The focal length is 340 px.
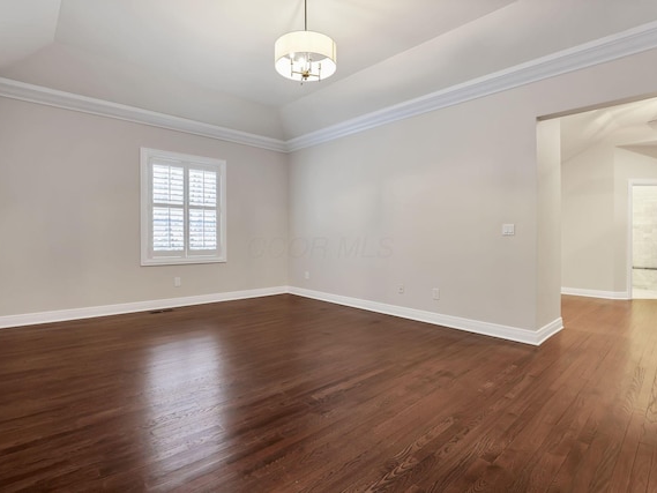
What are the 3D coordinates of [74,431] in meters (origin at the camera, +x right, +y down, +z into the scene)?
(-1.43, 1.04, 1.86)

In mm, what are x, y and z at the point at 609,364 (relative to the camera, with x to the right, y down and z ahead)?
(2410, 1014, 2966)

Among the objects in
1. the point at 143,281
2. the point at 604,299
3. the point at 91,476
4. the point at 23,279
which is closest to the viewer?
the point at 91,476

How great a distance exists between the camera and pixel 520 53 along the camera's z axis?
3.30 meters

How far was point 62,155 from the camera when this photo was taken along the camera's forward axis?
13.7 feet

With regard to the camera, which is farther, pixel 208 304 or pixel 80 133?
pixel 208 304

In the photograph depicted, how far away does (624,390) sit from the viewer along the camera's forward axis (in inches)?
97.1

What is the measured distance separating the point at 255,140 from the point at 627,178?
6.59 meters

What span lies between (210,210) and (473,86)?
413 centimetres

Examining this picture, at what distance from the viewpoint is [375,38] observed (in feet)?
11.5

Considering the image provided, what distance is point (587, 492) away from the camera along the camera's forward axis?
1.49 metres

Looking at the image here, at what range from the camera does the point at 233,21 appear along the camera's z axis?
320cm

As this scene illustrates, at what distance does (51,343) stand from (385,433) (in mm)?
3429

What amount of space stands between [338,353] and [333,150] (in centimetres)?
356

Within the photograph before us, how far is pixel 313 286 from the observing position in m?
6.03

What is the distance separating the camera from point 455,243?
407 centimetres

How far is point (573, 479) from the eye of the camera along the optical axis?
5.12 feet

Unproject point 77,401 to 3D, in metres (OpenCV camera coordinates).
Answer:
(-1.67, 1.03, 2.20)

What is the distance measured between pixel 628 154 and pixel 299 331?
6567mm

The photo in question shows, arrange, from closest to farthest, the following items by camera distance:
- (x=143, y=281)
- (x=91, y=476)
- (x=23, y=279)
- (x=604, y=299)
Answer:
(x=91, y=476) < (x=23, y=279) < (x=143, y=281) < (x=604, y=299)

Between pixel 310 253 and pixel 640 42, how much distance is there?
15.5ft

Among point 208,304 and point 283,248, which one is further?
point 283,248

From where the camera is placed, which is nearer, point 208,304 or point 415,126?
point 415,126
